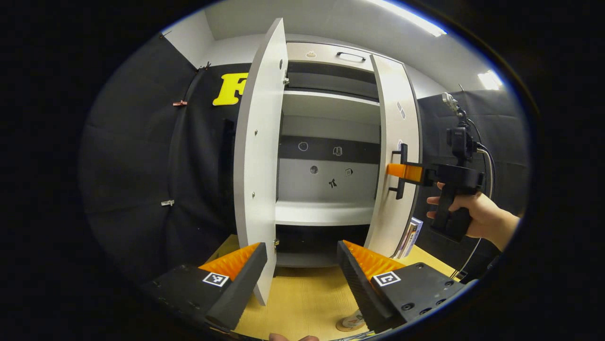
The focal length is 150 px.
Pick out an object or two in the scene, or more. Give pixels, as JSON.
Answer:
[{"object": "coaster", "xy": [344, 326]}, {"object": "wooden desk", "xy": [302, 298]}]

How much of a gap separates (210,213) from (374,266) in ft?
3.596

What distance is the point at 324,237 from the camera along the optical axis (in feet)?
2.199

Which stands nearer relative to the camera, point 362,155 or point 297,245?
point 297,245

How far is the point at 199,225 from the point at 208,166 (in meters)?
0.502

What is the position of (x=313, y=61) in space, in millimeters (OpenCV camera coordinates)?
(40, -451, 399)

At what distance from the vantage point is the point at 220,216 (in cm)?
91.5

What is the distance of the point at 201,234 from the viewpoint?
872 mm

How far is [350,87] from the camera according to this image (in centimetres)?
59.9

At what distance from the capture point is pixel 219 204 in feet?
2.961

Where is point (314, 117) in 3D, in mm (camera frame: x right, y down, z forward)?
(58, -307, 684)

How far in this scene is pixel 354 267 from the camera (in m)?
0.088

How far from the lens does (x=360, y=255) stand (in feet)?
0.347

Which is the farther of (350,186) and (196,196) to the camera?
(196,196)

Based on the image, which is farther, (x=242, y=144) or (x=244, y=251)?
(x=242, y=144)

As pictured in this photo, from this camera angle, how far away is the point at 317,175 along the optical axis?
2.320 feet

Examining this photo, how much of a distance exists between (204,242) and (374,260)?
1.256 m

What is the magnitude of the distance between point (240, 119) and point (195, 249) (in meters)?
1.287
